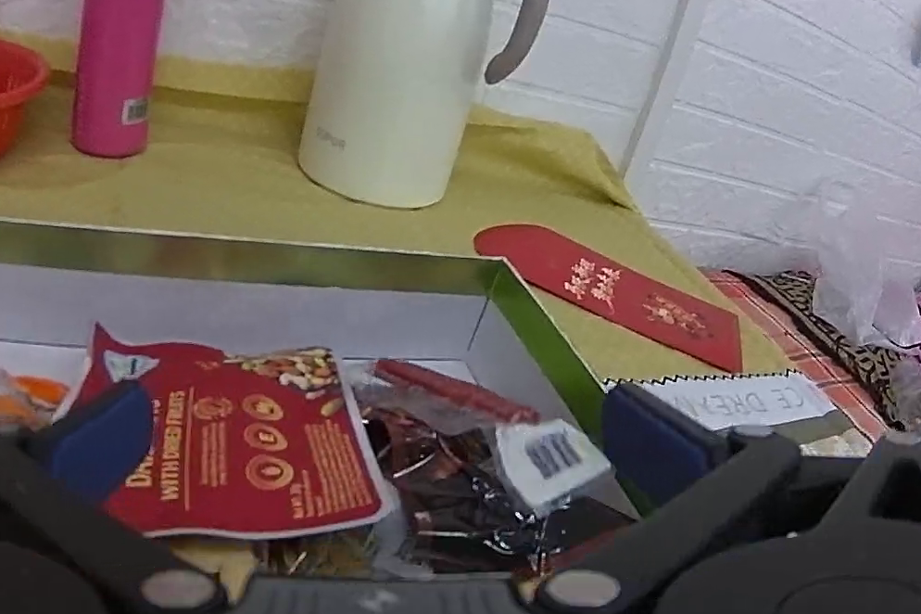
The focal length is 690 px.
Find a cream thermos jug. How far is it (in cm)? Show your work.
Location: (419, 47)
Edge pixels: (331, 1), (500, 82)
Size in pixels = √((500 − 331)² + (82 − 1)²) = 187 px
True size ≈ 14.9 cm
Distance = focal length × true size / size in pixels = 690 × 14.9 / 187 = 55.0 cm
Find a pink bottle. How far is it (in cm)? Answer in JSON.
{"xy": [119, 26], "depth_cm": 47.3}
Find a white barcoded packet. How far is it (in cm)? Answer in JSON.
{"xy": [553, 460], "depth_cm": 25.0}
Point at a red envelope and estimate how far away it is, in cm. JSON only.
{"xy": [612, 296], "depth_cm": 50.6}
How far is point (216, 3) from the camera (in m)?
0.569
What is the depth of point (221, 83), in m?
0.595
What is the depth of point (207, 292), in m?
0.316
